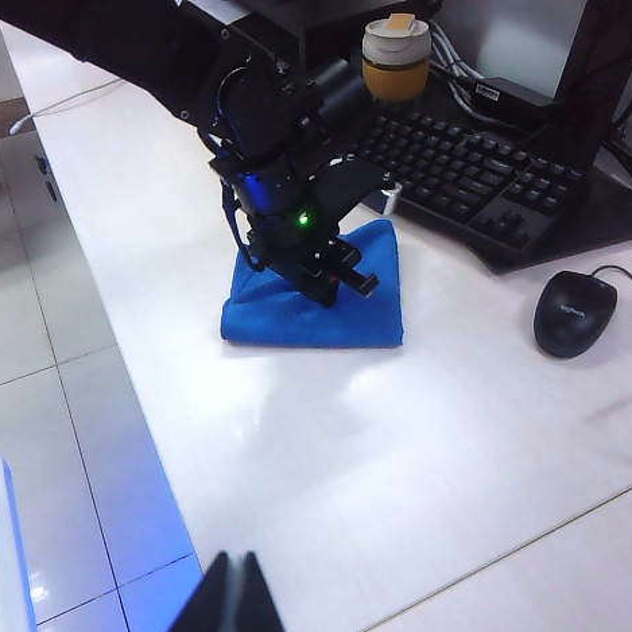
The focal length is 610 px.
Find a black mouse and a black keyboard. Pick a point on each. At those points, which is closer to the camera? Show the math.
Black mouse: at (576, 306), depth ≈ 55.0 cm
Black keyboard: at (475, 185), depth ≈ 65.9 cm
Comparison: 55.0 < 65.9
Answer: black mouse
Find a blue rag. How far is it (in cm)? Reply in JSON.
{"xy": [264, 313], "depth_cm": 57.7}
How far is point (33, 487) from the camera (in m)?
1.294
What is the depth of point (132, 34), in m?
0.334
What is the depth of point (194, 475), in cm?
48.6
